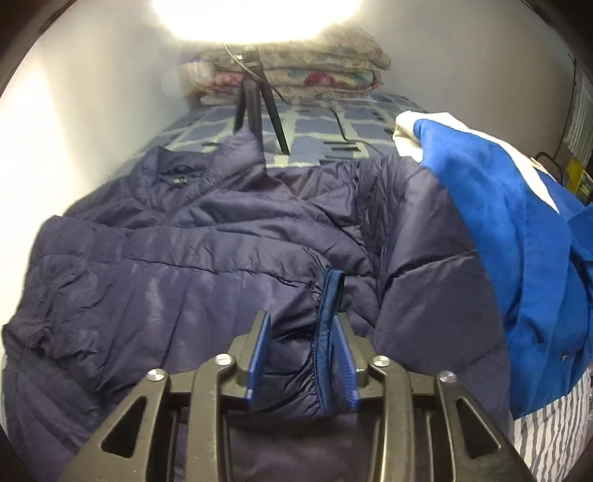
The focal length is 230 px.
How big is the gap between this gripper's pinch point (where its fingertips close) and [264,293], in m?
0.045

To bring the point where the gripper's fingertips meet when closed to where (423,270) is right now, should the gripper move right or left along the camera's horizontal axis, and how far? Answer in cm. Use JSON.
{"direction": "right", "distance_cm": 6.4}

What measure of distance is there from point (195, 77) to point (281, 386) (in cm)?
93.6

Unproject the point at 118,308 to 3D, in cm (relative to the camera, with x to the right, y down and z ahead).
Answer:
(-16.2, 4.9, 15.5)

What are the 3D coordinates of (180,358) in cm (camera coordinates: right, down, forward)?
(-8.4, 7.4, 13.6)

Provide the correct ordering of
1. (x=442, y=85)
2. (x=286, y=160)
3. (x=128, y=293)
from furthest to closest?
1. (x=442, y=85)
2. (x=286, y=160)
3. (x=128, y=293)

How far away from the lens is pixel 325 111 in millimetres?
548

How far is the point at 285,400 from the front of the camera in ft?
0.378

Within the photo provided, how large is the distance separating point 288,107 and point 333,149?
0.305m

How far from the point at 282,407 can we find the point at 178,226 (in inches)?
7.91

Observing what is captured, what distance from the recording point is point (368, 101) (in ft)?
2.127

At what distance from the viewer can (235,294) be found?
0.552ft

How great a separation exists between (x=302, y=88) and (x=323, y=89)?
0.076 meters

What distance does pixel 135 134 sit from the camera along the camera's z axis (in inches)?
17.79

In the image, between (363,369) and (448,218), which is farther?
(448,218)

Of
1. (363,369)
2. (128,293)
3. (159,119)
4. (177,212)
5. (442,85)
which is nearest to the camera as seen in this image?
(363,369)

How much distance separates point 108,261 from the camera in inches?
7.40

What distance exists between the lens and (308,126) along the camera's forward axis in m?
0.470

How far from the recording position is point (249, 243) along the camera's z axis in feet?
0.646

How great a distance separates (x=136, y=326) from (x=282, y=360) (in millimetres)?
124

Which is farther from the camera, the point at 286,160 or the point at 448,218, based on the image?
the point at 286,160

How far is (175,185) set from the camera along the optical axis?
26.8cm

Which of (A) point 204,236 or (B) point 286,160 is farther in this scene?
(B) point 286,160

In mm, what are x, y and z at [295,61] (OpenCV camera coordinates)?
(-13, -666, 590)

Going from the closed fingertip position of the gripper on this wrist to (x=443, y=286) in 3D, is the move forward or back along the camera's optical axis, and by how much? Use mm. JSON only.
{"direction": "back", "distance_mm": 25}

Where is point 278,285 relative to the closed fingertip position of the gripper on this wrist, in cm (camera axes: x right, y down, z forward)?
(-1.6, -1.4, 3.8)

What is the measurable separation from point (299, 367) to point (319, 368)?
0.013 metres
